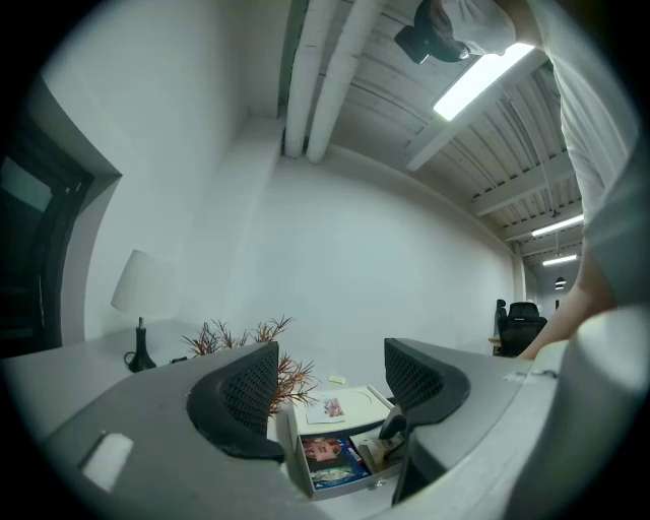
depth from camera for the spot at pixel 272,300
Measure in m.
1.043 m

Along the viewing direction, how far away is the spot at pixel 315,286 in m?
1.144 m

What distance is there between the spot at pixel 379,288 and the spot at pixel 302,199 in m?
1.016 m

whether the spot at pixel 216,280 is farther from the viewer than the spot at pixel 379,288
Nope

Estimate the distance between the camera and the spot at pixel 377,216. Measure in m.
1.408 m

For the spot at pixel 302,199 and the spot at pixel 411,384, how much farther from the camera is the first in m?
1.173 m

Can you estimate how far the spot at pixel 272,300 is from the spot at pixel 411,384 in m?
1.087 m

